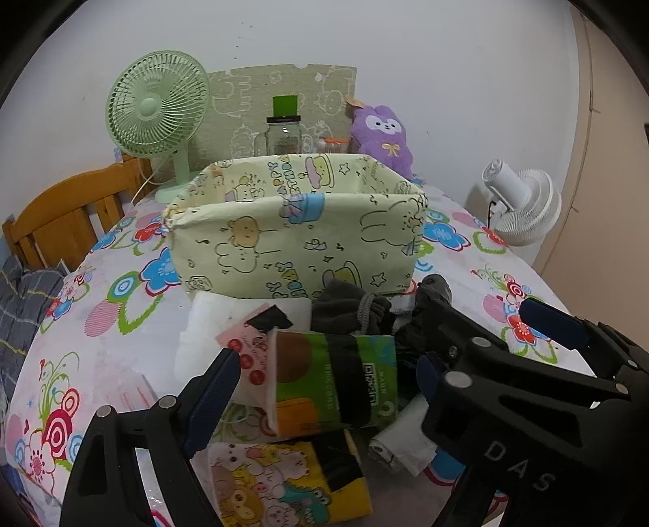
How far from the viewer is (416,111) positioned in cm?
54.0

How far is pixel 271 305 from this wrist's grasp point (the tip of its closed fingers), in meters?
0.054

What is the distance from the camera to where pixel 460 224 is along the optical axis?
0.360m

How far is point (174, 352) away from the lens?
6.66 inches

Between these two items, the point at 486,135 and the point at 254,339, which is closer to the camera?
the point at 254,339

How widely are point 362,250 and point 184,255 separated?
13.1 centimetres

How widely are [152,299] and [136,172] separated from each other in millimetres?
506

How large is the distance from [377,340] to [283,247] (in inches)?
3.50

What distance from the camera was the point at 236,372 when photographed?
103 millimetres

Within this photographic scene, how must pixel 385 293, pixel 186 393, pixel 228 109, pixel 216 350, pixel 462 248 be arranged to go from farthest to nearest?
pixel 228 109 > pixel 462 248 > pixel 385 293 > pixel 216 350 > pixel 186 393

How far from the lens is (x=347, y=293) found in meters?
0.179

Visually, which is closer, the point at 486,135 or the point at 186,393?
the point at 186,393

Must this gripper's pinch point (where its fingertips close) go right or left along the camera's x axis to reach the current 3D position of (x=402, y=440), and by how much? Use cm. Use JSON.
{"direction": "right", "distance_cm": 4.1}

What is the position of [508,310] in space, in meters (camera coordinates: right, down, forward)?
(0.190, 0.028, 0.212)

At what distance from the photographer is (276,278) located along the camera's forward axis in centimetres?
18.6

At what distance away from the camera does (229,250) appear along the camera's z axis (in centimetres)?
16.1

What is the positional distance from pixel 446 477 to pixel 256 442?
119 mm

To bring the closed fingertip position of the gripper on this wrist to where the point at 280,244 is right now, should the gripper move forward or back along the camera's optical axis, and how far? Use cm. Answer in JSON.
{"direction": "forward", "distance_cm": 3.8}

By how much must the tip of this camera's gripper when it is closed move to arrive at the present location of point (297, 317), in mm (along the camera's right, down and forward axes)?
(-19, -13, 25)

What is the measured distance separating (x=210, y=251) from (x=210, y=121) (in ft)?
1.780

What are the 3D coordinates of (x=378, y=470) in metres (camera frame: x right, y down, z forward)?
(0.030, 0.108, 0.113)

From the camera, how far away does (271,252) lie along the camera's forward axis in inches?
6.72

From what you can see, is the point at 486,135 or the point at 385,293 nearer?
the point at 385,293

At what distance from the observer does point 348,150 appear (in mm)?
599

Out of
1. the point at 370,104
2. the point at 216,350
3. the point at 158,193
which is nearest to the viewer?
the point at 216,350

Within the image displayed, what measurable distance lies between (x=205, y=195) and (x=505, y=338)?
12.51 inches

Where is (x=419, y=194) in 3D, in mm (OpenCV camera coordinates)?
(68, -65, 167)
